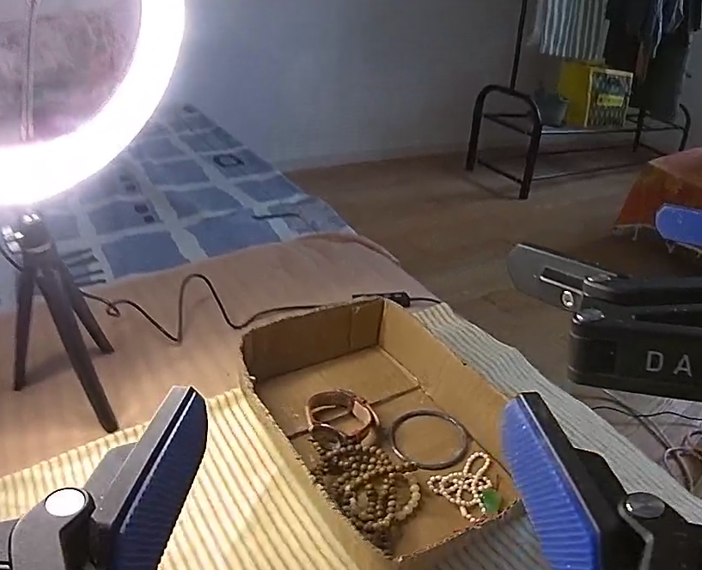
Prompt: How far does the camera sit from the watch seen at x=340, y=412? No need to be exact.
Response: about 47 centimeters

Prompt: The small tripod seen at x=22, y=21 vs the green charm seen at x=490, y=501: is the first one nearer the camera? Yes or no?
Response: yes

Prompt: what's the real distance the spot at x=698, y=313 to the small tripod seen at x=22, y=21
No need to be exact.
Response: about 42 centimeters

